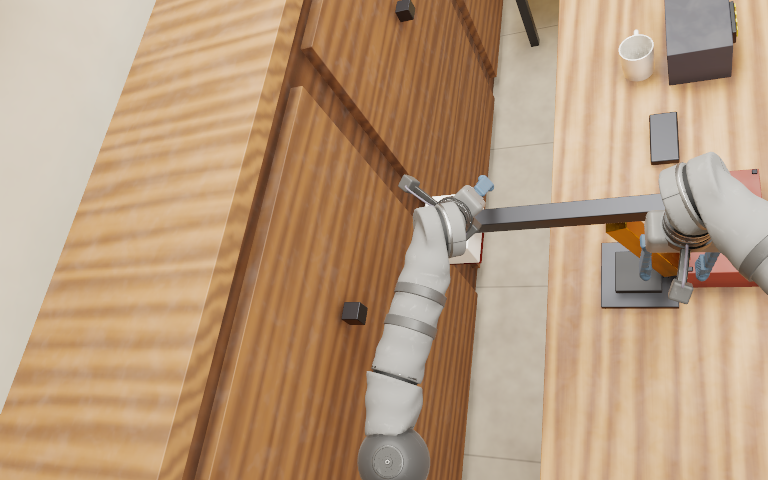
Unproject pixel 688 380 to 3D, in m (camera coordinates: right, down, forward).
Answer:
(0.585, 0.270, 1.203)

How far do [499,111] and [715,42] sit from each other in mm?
1301

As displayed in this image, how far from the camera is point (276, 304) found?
115.1cm

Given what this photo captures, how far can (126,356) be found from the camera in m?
0.988

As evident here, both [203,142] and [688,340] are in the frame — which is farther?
[688,340]

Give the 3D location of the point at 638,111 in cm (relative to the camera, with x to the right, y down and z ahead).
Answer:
(60.5, -30.6, 148.9)

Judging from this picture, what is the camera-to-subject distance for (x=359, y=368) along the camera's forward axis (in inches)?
56.15

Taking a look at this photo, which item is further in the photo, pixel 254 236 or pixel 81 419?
pixel 254 236

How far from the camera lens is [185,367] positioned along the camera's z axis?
928 mm

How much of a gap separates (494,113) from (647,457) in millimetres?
1739

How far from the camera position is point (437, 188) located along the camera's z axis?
76.23 inches

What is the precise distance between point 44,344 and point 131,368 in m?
0.223

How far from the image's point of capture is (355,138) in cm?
152.8

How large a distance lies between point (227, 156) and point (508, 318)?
1416mm

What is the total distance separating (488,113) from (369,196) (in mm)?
1152

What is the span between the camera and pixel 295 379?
3.919 feet

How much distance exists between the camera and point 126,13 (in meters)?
1.441

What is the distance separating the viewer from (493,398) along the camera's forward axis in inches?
84.06

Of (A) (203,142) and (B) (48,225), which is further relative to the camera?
(B) (48,225)

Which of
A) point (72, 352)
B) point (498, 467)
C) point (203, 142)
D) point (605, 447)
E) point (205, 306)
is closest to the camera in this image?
point (205, 306)

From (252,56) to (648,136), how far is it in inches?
35.78

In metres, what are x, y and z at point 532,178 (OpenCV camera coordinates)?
(0.577, -0.239, 2.432)

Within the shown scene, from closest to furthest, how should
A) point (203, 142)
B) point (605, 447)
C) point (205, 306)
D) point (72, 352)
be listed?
point (205, 306)
point (72, 352)
point (203, 142)
point (605, 447)
